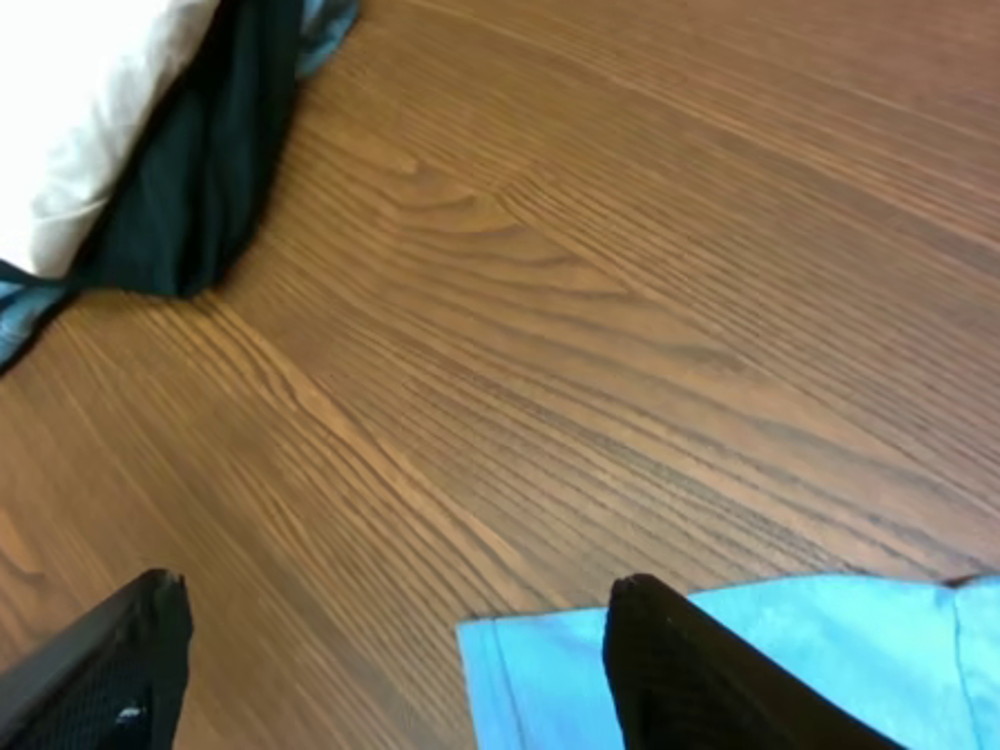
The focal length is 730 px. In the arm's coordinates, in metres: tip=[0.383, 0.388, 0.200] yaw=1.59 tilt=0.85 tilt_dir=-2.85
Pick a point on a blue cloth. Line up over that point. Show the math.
Blue cloth: at (974, 664)
Spot straight below the gripper: (553, 629)
Offset right in the image ≈ 0.135 m
Offset up in the image ≈ -0.011 m
Image right, in the arm's axes = (cos(yaw), sin(yaw)) = (cos(1.59), sin(1.59)) = (-0.019, 1.000)
Image up, in the arm's axes = (-sin(yaw), cos(yaw)) = (-1.000, -0.019)
Move = offset right · image right + offset up · image up = 0.135 · (-0.019, 1.000) + (-0.011) · (-1.000, -0.019) = (0.008, 0.135) m
Goal = tip + move = (0.383, 0.388) + (0.008, 0.135) = (0.391, 0.523) m
Distance to move = √(0.008² + 0.135²) = 0.135 m
Lined up to begin with (within 0.02 m)? 0.135 ≥ 0.02, so no
